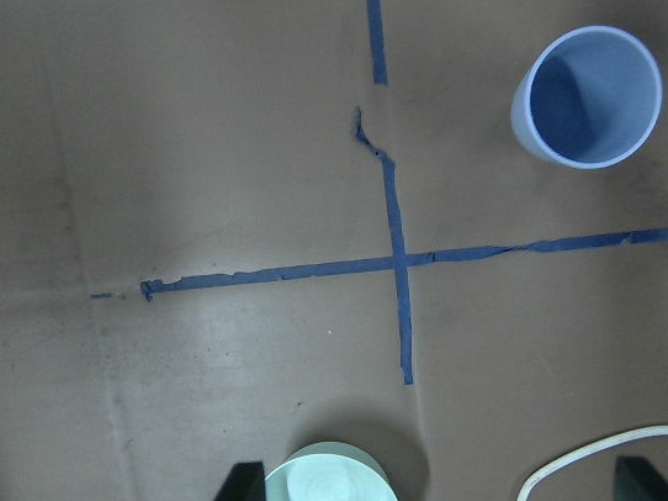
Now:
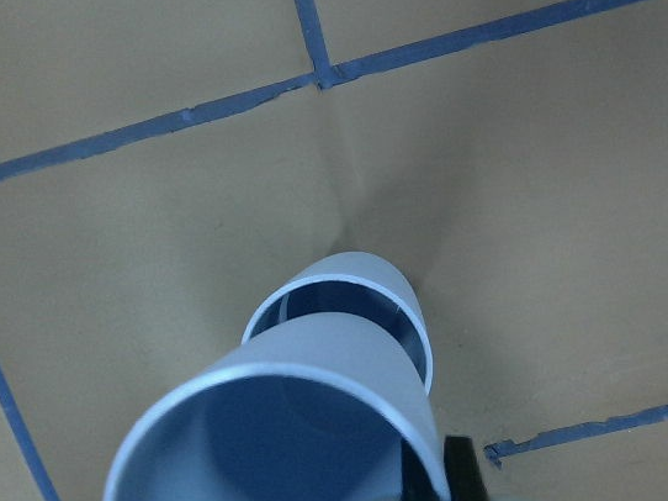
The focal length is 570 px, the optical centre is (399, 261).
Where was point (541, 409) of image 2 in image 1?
[184, 256]
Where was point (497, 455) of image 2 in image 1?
[149, 291]
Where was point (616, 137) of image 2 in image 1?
[247, 52]
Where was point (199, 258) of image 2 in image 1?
out of view
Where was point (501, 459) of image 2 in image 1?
[151, 294]
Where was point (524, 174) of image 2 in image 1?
[179, 69]
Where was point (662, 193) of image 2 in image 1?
[279, 99]
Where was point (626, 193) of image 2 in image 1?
[253, 95]
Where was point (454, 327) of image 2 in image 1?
[122, 180]
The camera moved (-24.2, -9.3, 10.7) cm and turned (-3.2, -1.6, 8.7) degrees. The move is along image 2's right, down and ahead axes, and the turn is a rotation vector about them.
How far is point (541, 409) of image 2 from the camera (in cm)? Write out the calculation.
Match in image 1: (184, 256)
Lens distortion: small
With the camera's turn undone = (184, 256) rotated by (3.2, 1.6, -8.7) degrees = (201, 256)
Parallax in x = 201 - 541 = -340 px
Pixels from centre = 201 - 399 = -198 px
Depth = (focal length × move right - pixels from centre × move ahead) / parallax = (570 × (-24.2) - (-198) × 10.7) / (-340) = (-13794 - (-2118.6)) / (-340) = -11675.4 / (-340) = 34.3 cm
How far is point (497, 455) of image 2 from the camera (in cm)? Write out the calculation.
Match in image 1: (149, 291)
Lens distortion: small
With the camera's turn undone = (149, 291) rotated by (3.2, 1.6, -8.7) degrees = (173, 295)
Parallax in x = 173 - 497 = -324 px
Pixels from centre = 173 - 399 = -226 px
Depth = (focal length × move right - pixels from centre × move ahead) / parallax = (570 × (-24.2) - (-226) × 10.7) / (-324) = (-13794 - (-2418.2)) / (-324) = -11375.8 / (-324) = 35.1 cm
